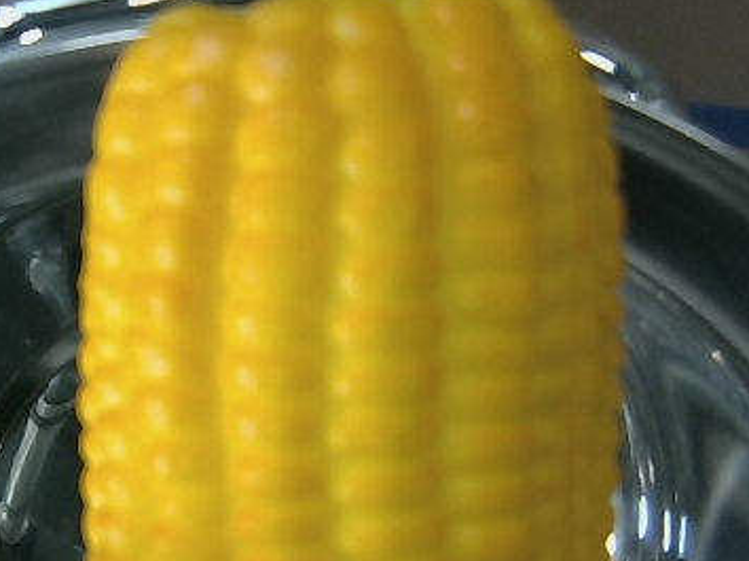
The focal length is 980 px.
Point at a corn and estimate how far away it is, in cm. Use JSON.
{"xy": [350, 280], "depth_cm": 8.8}
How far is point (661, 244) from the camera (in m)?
0.13
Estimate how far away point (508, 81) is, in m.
0.09
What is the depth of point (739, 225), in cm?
12.9
